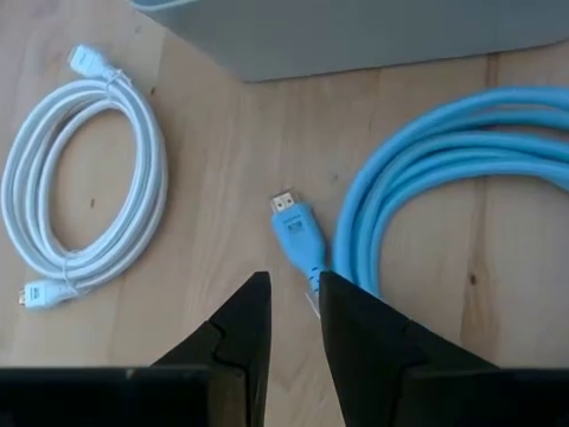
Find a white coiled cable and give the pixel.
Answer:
[88, 178]

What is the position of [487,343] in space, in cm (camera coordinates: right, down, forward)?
(8.5, 5.5, 16.6)

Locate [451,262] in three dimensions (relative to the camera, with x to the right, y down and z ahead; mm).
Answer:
(73, 22, 175)

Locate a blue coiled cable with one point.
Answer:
(445,178)

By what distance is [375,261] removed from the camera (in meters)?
0.181

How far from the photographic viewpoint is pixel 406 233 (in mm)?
182

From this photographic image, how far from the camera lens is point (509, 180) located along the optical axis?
0.560 feet

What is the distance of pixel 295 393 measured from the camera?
19.1 cm

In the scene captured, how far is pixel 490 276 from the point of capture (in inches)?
6.66

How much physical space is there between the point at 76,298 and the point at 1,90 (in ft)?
0.637

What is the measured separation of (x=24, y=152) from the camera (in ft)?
0.845

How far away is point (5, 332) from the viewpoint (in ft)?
0.882

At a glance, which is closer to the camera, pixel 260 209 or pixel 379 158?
pixel 379 158

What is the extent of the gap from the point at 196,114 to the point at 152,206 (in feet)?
0.204

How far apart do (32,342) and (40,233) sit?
0.264 ft

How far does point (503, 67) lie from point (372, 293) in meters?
0.116

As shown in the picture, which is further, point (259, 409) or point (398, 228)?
point (398, 228)

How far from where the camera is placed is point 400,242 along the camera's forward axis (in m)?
0.183

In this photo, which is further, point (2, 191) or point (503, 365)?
point (2, 191)
